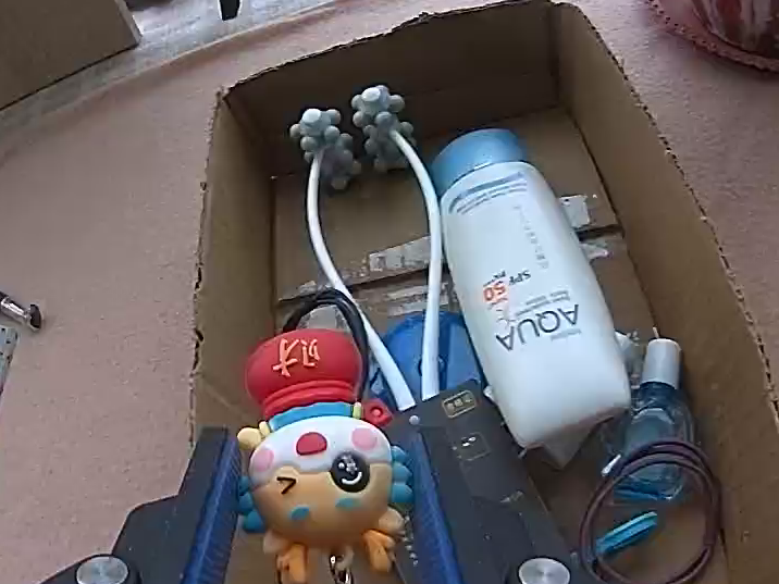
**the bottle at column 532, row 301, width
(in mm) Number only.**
45

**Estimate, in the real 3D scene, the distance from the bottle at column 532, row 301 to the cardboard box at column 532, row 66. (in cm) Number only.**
14.3

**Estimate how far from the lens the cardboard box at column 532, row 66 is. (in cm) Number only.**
29.3

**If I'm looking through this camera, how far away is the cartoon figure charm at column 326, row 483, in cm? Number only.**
10.3

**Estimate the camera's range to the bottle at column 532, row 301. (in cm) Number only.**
20.2

